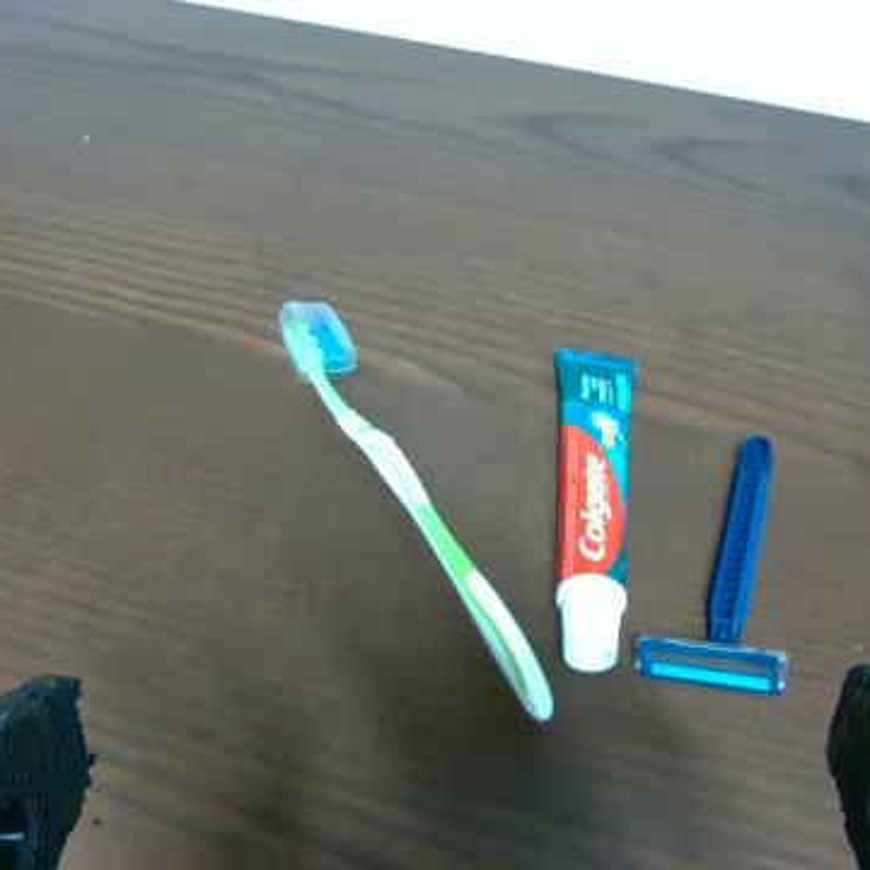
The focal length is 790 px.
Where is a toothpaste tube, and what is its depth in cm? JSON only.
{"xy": [595, 375], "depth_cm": 31.8}
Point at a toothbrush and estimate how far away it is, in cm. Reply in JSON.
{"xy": [317, 337], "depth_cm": 31.8}
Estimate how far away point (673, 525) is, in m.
0.286
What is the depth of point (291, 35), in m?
0.548
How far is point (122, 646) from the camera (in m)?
0.233
